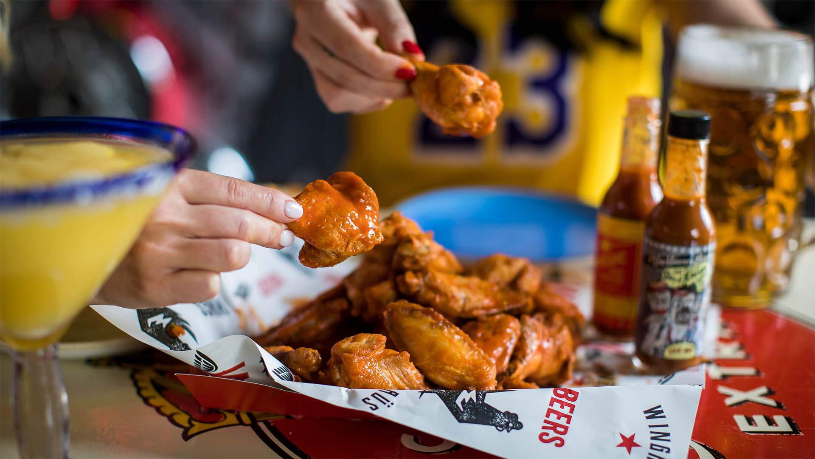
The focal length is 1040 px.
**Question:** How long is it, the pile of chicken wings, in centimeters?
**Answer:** 19.7cm

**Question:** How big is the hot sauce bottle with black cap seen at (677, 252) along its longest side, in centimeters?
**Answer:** 15.7cm

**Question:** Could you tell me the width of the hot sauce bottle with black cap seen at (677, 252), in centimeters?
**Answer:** 4.3cm

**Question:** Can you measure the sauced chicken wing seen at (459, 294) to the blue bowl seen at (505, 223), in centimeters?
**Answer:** 31.6cm

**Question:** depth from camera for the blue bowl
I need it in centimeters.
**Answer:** 94.2cm

